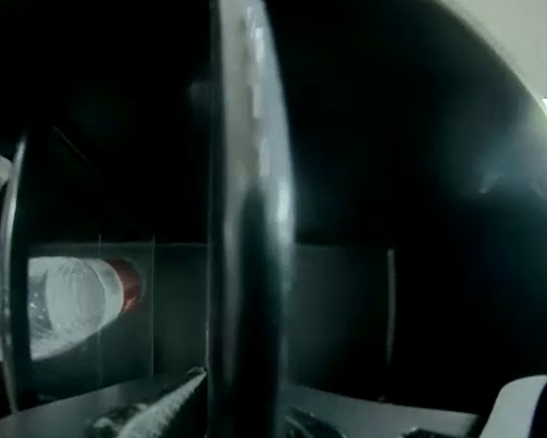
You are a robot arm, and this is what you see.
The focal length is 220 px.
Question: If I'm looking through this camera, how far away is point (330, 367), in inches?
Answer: The camera is 13 inches from point (330, 367).

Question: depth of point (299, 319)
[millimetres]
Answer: That's 340 millimetres.

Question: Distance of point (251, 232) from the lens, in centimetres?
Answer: Estimated at 6 centimetres.

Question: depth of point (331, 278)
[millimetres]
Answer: 372 millimetres from the camera.

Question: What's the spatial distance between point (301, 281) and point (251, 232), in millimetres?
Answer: Approximately 315 millimetres.

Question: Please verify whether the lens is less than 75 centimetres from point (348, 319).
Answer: yes

